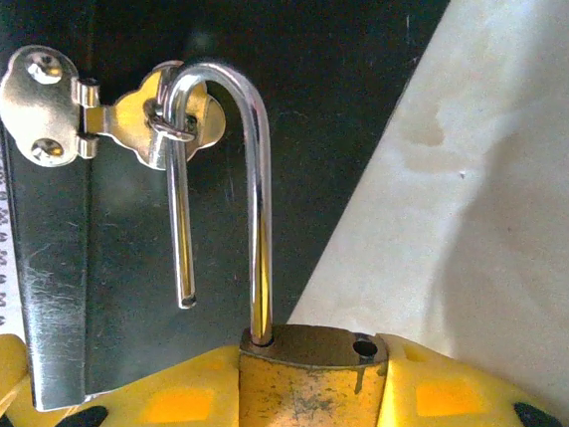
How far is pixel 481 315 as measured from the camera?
7.8cm

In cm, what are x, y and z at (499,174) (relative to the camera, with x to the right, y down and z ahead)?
(4.2, -0.8, 7.5)

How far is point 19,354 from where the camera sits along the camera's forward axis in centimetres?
12.9

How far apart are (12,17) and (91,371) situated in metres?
0.12

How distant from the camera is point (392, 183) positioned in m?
0.10

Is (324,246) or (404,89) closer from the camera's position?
(404,89)

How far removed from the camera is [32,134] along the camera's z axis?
3.38 inches

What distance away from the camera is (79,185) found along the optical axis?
0.331 ft

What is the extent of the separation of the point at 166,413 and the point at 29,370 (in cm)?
9.9

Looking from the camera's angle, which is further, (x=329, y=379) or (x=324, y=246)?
(x=324, y=246)

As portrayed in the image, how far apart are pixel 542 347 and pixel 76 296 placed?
12.5 centimetres

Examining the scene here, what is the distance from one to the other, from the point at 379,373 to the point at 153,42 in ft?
0.27

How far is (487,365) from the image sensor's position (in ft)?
0.25

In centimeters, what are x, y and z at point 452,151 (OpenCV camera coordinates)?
(3.7, -1.4, 8.6)

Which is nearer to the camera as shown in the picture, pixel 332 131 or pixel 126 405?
pixel 126 405

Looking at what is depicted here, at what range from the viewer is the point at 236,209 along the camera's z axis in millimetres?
117

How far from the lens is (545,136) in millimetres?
68

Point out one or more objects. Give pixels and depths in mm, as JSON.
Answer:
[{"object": "padlock", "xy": [306, 385], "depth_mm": 76}, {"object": "hasp", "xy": [107, 121], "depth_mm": 89}]
